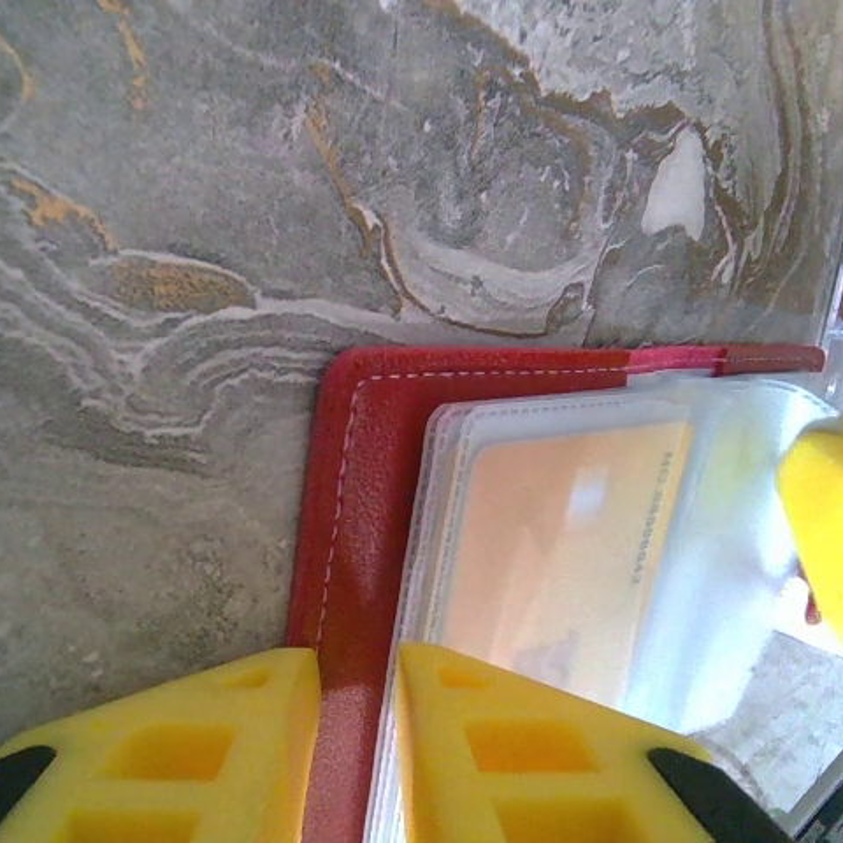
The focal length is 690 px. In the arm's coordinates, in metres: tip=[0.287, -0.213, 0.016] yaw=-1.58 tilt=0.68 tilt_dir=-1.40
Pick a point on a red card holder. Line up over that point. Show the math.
Red card holder: at (378, 396)
Spot straight below the gripper: (348, 681)
Error right in the picture ≈ 0.005 m
Error up in the picture ≈ 0.039 m
Picture right, in the arm's axes = (cos(yaw), sin(yaw)) = (cos(-1.58), sin(-1.58)) = (-0.009, -1.000)
Picture up, in the arm's axes = (-sin(yaw), cos(yaw)) = (1.000, -0.009)
Move = error right × picture right + error up × picture up = 0.005 × (-0.009, -1.000) + 0.039 × (1.000, -0.009) = (0.039, -0.005) m
Target = tip + move = (0.287, -0.213) + (0.039, -0.005) = (0.326, -0.218) m
Distance to move = √(0.039² + (-0.005)²) = 0.039 m
Lined up before the move (within 0.02 m)? 0.039 ≥ 0.02, so no
